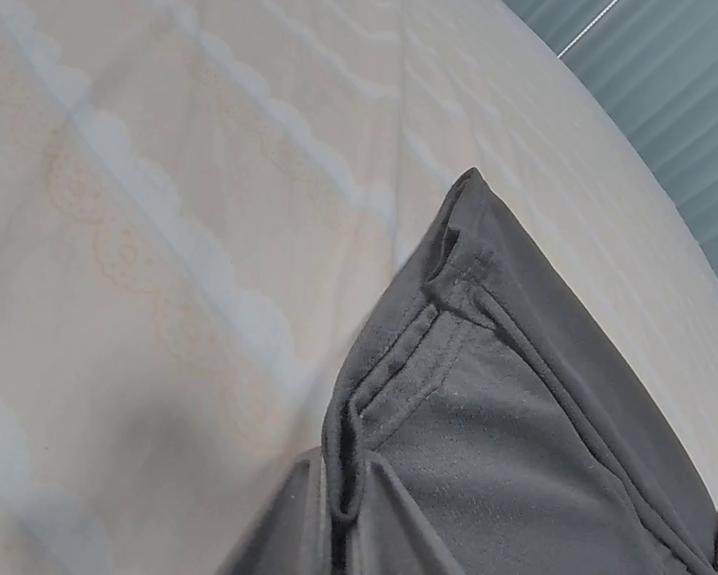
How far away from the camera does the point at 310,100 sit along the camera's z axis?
0.175m

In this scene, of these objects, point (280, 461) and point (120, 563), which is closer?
point (120, 563)

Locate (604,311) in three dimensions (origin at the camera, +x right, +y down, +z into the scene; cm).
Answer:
(19.3, 2.0, 26.8)

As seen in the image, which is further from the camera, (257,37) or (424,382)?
(257,37)

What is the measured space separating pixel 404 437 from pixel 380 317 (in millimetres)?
43

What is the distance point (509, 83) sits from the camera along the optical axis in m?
0.405

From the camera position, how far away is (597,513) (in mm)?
159

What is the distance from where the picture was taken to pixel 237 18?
17.6 cm

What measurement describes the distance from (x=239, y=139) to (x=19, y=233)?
8.7 cm

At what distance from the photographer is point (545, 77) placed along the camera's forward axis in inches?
23.23

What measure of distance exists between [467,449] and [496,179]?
18.7 cm

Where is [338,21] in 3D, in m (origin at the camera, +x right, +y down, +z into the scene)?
(-0.013, -0.199, 0.243)

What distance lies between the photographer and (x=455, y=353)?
5.93 inches

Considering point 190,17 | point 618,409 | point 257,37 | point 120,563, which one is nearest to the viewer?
point 120,563

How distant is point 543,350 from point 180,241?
170mm

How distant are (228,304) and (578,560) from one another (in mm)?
191

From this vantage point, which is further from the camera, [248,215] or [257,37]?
[257,37]

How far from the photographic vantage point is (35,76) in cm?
9.7

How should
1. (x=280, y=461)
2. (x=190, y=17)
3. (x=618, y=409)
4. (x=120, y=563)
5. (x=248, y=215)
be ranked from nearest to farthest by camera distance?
(x=120, y=563)
(x=280, y=461)
(x=248, y=215)
(x=190, y=17)
(x=618, y=409)

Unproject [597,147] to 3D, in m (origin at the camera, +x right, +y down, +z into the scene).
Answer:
(0.398, -0.226, 0.541)

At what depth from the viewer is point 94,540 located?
66mm

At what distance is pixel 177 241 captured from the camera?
0.107 m

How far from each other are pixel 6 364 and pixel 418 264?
148 millimetres
